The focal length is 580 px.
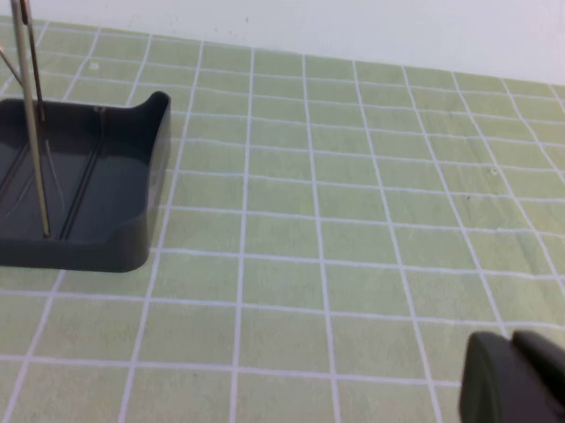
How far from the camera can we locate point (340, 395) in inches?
11.33

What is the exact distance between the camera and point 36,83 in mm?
434

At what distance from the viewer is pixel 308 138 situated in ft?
1.51

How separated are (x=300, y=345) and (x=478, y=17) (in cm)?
38.4

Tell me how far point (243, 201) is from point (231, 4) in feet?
0.77

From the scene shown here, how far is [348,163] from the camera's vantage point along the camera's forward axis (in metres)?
0.44

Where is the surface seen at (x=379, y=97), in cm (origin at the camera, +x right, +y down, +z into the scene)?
(8.7, -10.3, 52.5)

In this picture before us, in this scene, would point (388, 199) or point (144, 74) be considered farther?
point (144, 74)

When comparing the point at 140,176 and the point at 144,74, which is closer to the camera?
the point at 140,176

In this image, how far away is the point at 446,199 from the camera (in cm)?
42.4

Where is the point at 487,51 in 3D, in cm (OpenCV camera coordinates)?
(19.7, -15.4, 56.2)

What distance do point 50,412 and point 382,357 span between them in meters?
0.17

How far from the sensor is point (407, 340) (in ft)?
1.05

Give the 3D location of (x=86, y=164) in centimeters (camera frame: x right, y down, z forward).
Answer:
(-13.5, -3.2, 39.7)

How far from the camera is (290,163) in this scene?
43.0cm

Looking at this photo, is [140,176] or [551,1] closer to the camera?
[140,176]

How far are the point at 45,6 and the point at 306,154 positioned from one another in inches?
11.90

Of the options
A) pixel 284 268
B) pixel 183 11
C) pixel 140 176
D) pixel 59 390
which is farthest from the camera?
pixel 183 11

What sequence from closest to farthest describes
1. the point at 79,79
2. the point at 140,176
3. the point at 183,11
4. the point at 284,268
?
the point at 284,268
the point at 140,176
the point at 79,79
the point at 183,11

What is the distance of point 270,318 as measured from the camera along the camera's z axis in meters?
0.32

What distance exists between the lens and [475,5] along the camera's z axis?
20.99 inches

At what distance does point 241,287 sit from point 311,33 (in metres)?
0.31

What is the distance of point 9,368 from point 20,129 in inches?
7.98
